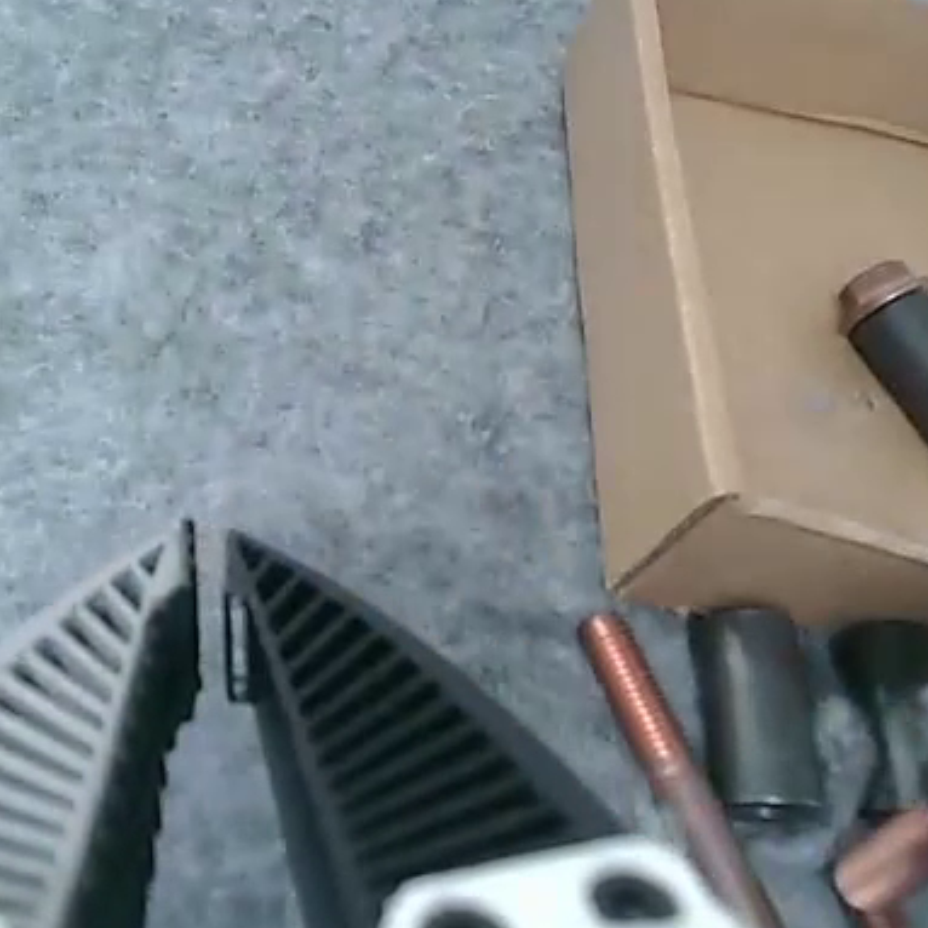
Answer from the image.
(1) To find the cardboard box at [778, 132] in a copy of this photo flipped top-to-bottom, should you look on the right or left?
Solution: Right.
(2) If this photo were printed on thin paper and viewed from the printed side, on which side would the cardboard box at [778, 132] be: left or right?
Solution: Right.
